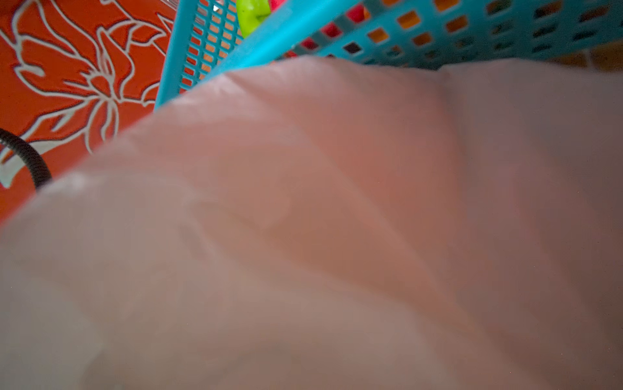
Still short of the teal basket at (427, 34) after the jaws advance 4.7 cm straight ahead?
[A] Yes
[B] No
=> B
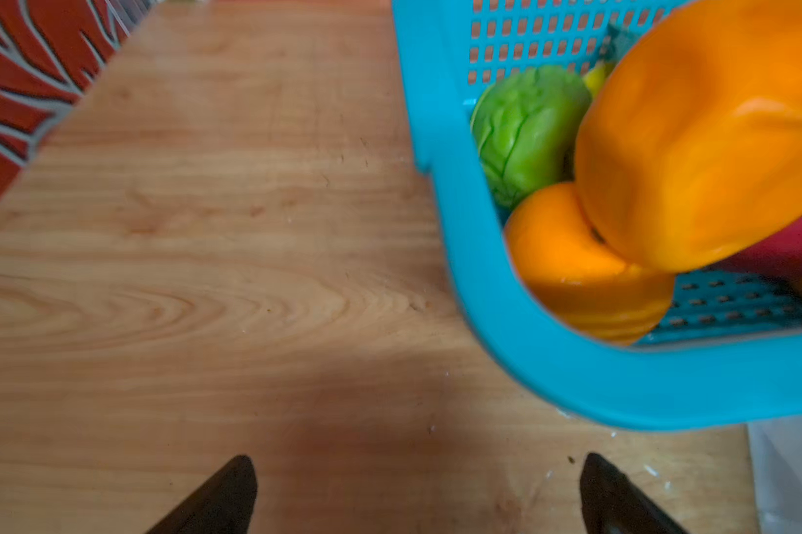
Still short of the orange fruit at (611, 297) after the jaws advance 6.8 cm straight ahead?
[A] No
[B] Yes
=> A
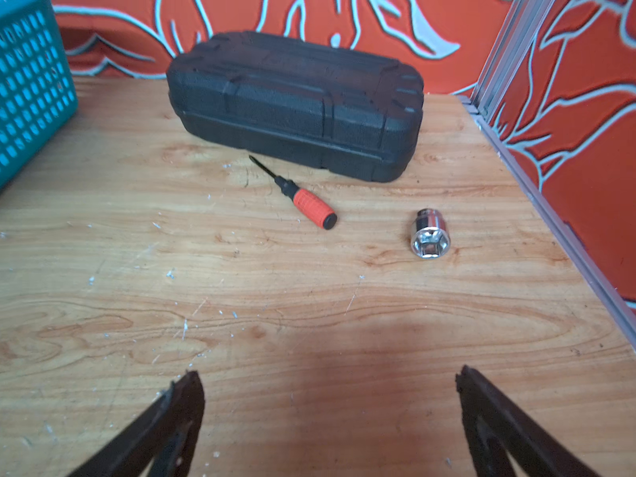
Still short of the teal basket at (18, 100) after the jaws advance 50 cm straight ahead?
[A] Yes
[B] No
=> B
